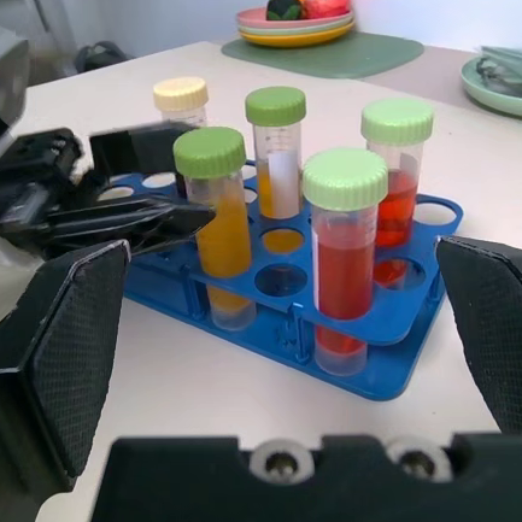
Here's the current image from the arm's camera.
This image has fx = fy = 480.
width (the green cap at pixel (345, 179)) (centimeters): 3.4
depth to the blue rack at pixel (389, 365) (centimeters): 25.1
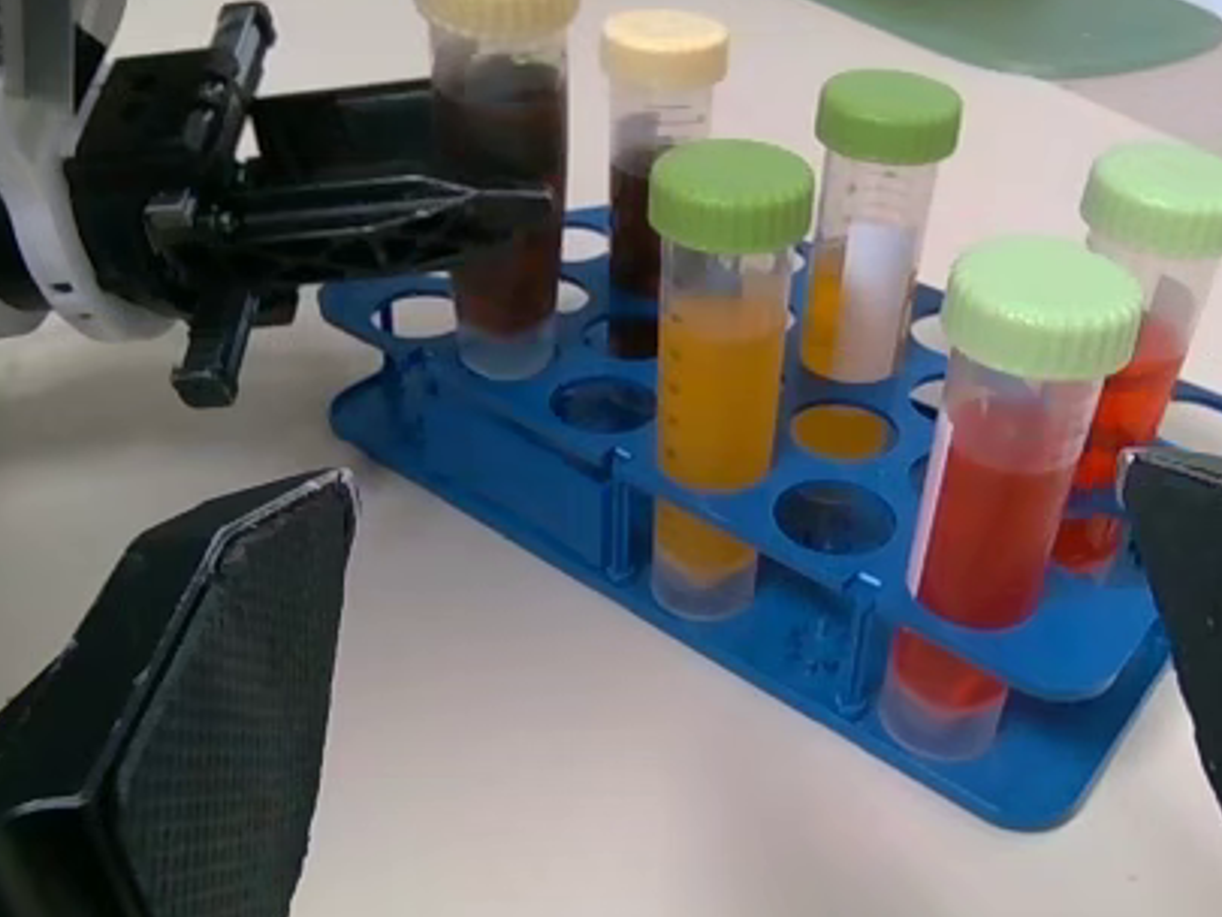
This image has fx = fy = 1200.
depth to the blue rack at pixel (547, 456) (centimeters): 32.5
